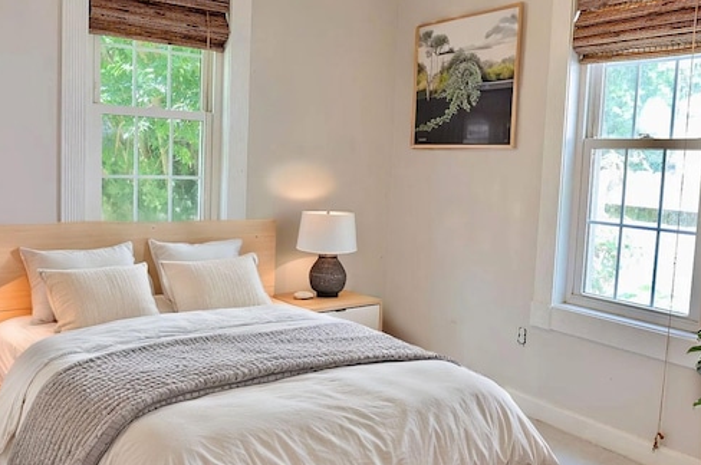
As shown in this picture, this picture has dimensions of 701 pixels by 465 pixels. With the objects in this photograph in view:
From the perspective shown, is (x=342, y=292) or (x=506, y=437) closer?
(x=506, y=437)

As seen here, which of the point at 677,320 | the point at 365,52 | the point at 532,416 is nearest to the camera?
the point at 677,320

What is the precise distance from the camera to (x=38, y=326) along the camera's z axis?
3.12 m

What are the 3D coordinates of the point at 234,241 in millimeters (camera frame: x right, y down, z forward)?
(-672, 54, 3906)

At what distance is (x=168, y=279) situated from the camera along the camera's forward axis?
3.49 m

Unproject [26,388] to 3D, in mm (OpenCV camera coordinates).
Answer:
(-1212, 582, 2534)

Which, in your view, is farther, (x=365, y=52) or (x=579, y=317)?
(x=365, y=52)

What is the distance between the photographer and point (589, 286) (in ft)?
11.7

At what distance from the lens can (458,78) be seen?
4090mm

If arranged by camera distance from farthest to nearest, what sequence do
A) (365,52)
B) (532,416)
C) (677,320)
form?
1. (365,52)
2. (532,416)
3. (677,320)

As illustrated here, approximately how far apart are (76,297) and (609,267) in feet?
8.61

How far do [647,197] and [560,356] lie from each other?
0.96 metres

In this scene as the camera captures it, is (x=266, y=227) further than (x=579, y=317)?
Yes

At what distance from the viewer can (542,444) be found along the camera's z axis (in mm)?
2643

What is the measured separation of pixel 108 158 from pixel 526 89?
7.62ft

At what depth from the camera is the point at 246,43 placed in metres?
3.91

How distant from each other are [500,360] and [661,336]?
104cm

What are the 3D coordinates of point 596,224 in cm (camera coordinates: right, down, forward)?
(130, -4, 352)

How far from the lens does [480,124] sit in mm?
3964

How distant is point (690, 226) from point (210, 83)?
8.75ft

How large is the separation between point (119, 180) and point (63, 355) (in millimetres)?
1361

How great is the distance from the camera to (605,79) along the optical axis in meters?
3.43

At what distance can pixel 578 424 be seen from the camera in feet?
11.5
